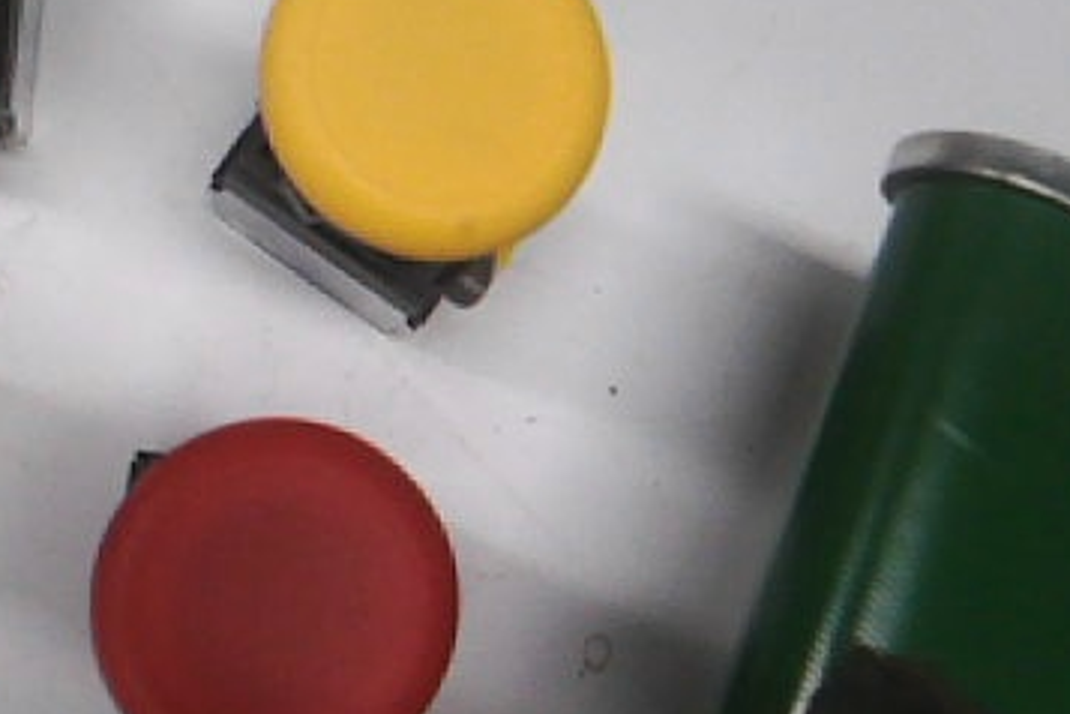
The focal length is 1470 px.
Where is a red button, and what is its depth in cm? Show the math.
Location: (277, 583)
Opposite edges: (94, 606), (457, 606)
Size in the image = 457 - 94 = 363 px
True size ≈ 3.8 cm
Depth = focal length × true size / size in the image = 1470 × 3.8 / 363 = 15.4 cm
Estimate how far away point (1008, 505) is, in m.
0.169
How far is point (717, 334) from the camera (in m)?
0.239
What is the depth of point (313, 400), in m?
0.229
